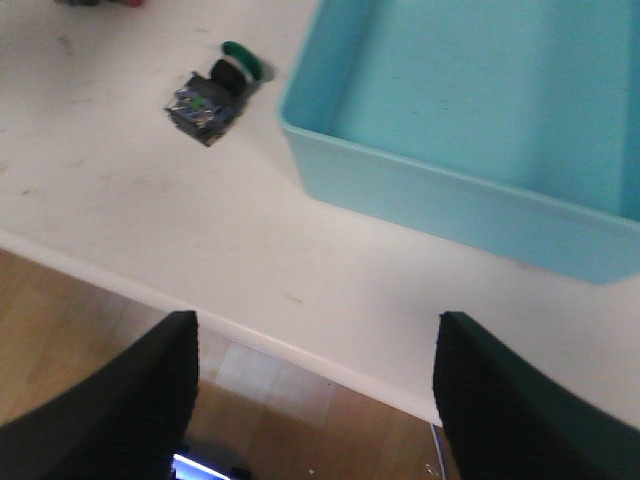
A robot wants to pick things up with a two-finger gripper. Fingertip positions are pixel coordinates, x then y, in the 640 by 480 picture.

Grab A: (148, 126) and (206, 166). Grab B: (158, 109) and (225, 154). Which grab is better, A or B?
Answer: B

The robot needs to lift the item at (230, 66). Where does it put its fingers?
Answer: [[180, 83], [251, 120]]

